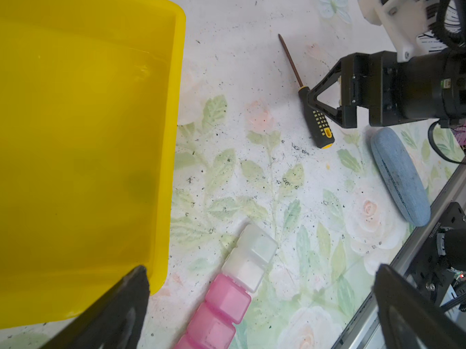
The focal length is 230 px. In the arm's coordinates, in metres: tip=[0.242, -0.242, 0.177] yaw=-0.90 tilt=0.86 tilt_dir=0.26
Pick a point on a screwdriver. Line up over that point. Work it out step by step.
Screwdriver: at (322, 138)
Where the gripper would land: (199, 248)
Error right in the image: about 0.156 m
Error up in the image: about 0.130 m
Image right, in the arm's axes = (cos(yaw), sin(yaw)) = (cos(-0.90), sin(-0.90)) = (0.622, -0.783)
Image up, in the arm's axes = (-sin(yaw), cos(yaw)) = (0.783, 0.622)
Move = error right * image right + error up * image up = 0.156 * (0.622, -0.783) + 0.130 * (0.783, 0.622) = (0.199, -0.041) m
Goal = tip + move = (0.242, -0.242) + (0.199, -0.041) = (0.441, -0.283) m
Distance to move = sqrt(0.199^2 + (-0.041)^2) = 0.203 m
Lined up before the move (within 0.02 m)? 0.203 >= 0.02, so no
